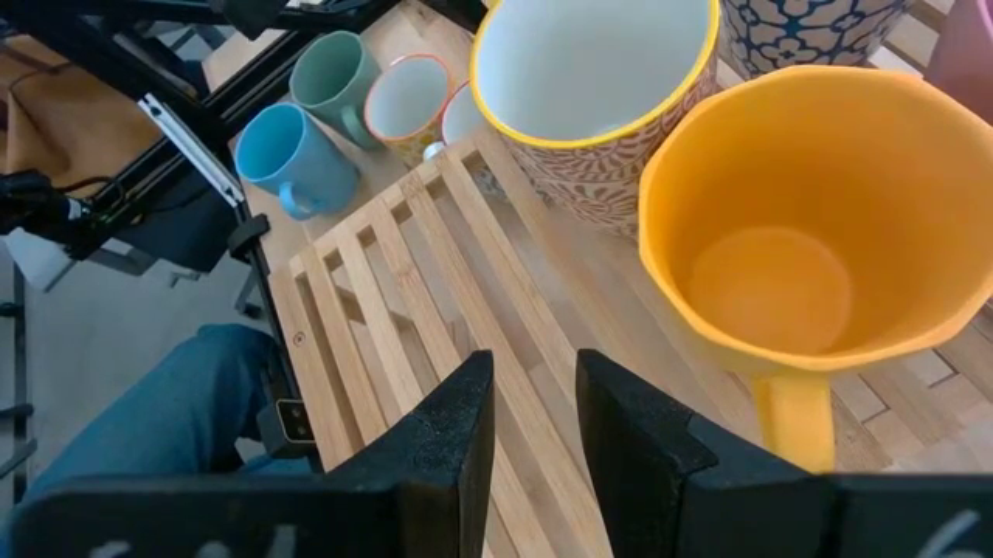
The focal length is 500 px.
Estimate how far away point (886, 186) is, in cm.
15.6
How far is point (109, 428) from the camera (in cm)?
72.3
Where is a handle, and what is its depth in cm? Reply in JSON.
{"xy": [792, 396], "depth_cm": 14.3}
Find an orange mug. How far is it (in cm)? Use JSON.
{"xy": [815, 233], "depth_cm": 20.3}
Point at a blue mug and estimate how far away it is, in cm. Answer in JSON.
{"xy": [290, 161], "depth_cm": 46.2}
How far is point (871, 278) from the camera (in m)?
0.183
